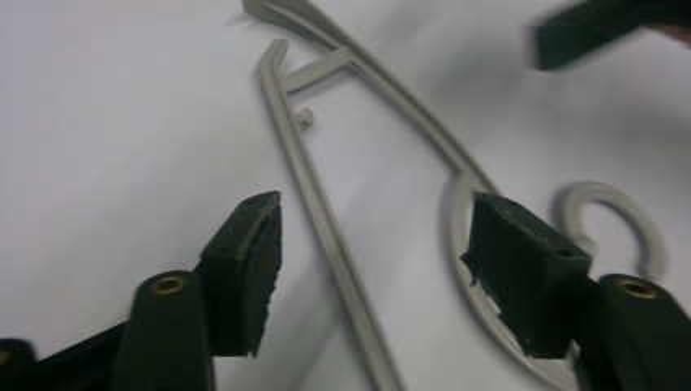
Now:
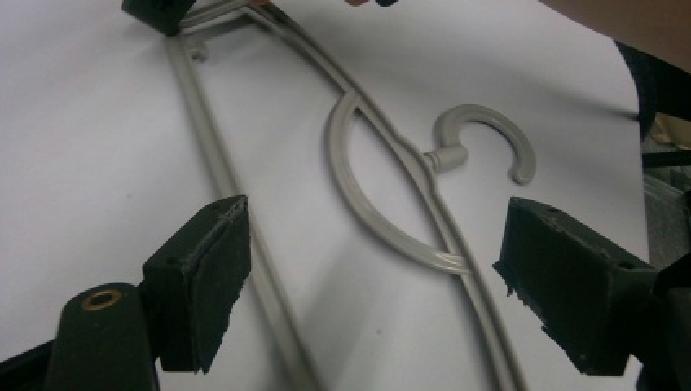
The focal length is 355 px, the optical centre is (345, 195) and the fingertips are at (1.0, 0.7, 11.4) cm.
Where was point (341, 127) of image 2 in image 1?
[459, 214]
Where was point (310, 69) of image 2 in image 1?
[419, 138]
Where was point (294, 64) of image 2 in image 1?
[401, 132]
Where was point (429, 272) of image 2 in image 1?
out of view
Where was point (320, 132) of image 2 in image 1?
[435, 219]
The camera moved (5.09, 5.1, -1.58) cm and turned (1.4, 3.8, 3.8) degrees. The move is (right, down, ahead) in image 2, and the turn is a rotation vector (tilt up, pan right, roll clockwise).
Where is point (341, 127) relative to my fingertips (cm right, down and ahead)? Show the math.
Match in image 1: (459, 214)
Lens distortion: small
Without the rotation = (459, 214) rotated by (-1.4, -3.8, -3.8) degrees = (435, 216)
Disparity in x = 435 - 341 = 94 px
Pixels from centre = 435 - 345 = 90 px
Depth = (focal length * move right - pixels from centre * move ahead) / disparity = (355 * 5.09 - 90 * (-1.58)) / 94 = (1806.95 - (-142.2)) / 94 = 1949.15 / 94 = 20.7 cm
Right of the camera = (x - centre x) * depth / focal length = (341 - 345) * 20.7 / 355 = -0.2 cm
Down from the camera = (y - centre y) * depth / focal length = (127 - 195) * 20.7 / 355 = -4.0 cm
Offset = (right, down, depth) - fingertips = (-0.2, -4.0, 20.7) - (1.0, 0.7, 11.4) = (-1.2, -4.7, 9.3) cm
Between the fingers? no
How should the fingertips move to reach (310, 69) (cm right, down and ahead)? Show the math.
Match in image 1: (419, 138)
Lens distortion: small
Without the rotation = (419, 138) rotated by (-1.4, -3.8, -3.8) degrees = (391, 144)
Disparity in x = 391 - 310 = 81 px
Pixels from centre = 391 - 345 = 46 px
Depth = (focal length * move right - pixels from centre * move ahead) / disparity = (355 * 5.09 - 46 * (-1.58)) / 81 = (1806.95 - (-72.68)) / 81 = 1879.63 / 81 = 23.2 cm
Right of the camera = (x - centre x) * depth / focal length = (310 - 345) * 23.2 / 355 = -2.3 cm
Down from the camera = (y - centre y) * depth / focal length = (69 - 195) * 23.2 / 355 = -8.2 cm
Offset = (right, down, depth) - fingertips = (-2.3, -8.2, 23.2) - (1.0, 0.7, 11.4) = (-3.3, -8.9, 11.8) cm
Between the fingers? no
